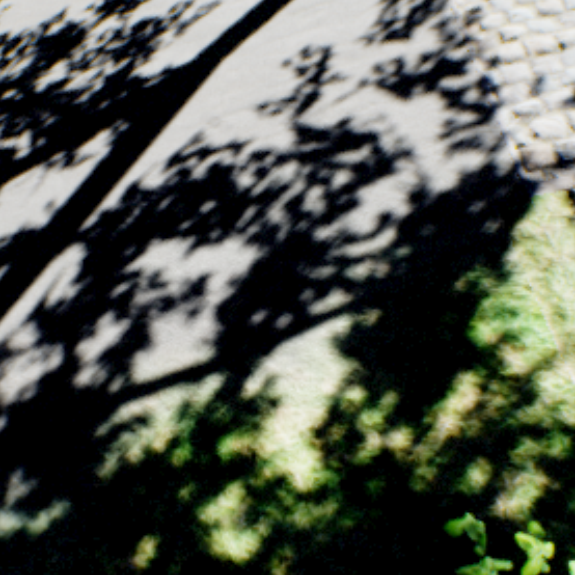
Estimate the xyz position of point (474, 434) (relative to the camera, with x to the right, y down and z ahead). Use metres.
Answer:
(1.20, 0.97, 4.45)

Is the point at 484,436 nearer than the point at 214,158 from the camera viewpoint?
Yes

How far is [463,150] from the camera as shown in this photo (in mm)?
6413

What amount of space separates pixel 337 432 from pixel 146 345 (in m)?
1.89

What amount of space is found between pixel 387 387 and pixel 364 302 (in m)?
0.84

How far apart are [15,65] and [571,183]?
334 inches

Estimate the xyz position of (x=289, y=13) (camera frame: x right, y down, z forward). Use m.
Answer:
(-0.01, -3.73, 9.18)

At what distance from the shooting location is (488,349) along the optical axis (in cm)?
487

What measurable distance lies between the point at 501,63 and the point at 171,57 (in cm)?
438

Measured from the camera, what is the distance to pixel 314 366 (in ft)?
16.7

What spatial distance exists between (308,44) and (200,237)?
347 cm

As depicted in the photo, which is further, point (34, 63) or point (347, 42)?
point (34, 63)

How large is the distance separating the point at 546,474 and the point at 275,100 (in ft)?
17.0

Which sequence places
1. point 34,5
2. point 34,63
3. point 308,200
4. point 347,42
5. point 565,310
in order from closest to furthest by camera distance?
1. point 565,310
2. point 308,200
3. point 347,42
4. point 34,63
5. point 34,5

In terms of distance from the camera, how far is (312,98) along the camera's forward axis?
761 cm

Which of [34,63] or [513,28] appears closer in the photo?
[513,28]

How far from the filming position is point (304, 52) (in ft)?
27.4

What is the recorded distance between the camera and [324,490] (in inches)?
173

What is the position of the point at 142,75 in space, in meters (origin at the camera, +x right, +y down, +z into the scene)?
(-2.01, -2.87, 8.97)

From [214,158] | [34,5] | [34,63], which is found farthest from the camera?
[34,5]

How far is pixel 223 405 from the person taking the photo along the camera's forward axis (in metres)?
5.02

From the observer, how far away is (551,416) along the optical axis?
4.43 metres

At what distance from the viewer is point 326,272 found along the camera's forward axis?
5.73 m
